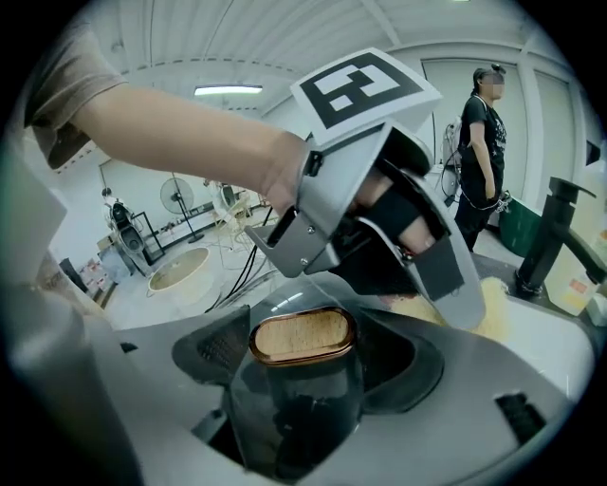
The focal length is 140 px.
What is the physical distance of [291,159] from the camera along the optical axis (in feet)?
0.38

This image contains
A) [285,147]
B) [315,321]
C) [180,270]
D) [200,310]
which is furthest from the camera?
[180,270]

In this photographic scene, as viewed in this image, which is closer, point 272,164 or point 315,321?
point 315,321

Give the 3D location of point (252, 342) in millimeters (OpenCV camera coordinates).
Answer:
(-33, 67, 81)

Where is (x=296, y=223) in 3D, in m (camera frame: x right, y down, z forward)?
(-0.004, -0.013, 0.107)

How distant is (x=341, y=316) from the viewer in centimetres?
9.4

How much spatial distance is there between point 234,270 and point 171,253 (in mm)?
2352

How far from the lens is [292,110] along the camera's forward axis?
2846 millimetres

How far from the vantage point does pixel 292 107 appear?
9.220 ft

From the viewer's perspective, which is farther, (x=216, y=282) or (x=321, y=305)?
(x=216, y=282)

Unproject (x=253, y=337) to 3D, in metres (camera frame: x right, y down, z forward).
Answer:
(-0.032, 0.064, 0.082)

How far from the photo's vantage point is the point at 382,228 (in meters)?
0.09

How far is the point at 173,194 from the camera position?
2517 millimetres

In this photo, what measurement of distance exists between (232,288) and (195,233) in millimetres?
3019

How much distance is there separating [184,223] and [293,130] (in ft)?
12.52

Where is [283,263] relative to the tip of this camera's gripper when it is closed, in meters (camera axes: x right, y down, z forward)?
(-0.009, -0.035, 0.012)

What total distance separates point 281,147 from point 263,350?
161mm

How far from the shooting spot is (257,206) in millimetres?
4419

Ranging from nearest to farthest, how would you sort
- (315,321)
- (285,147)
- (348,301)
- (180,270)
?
(315,321)
(285,147)
(348,301)
(180,270)

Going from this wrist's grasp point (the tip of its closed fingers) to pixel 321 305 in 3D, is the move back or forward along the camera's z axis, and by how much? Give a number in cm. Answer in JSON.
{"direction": "forward", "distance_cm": 7.7}

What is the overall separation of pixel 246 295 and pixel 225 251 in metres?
2.30

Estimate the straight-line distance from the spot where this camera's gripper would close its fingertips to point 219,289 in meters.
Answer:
1.58

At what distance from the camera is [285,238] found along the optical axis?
11.3cm

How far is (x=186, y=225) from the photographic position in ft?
10.84

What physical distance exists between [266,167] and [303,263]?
0.297 feet

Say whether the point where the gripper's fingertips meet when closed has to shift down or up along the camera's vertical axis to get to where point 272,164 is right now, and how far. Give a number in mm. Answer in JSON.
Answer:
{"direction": "up", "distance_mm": 121}

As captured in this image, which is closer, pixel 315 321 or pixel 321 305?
pixel 315 321
